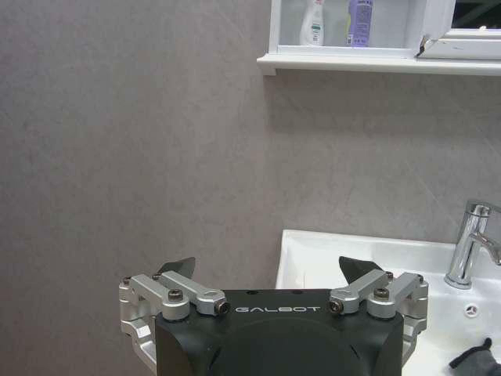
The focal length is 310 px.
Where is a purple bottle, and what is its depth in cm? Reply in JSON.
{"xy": [357, 39], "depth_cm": 59.9}
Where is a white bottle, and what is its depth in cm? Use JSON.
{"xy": [311, 29], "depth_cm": 60.3}
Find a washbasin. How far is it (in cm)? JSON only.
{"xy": [463, 316], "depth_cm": 62.3}
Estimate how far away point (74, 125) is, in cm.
78.3
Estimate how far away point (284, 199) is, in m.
0.755
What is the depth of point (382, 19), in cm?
65.4
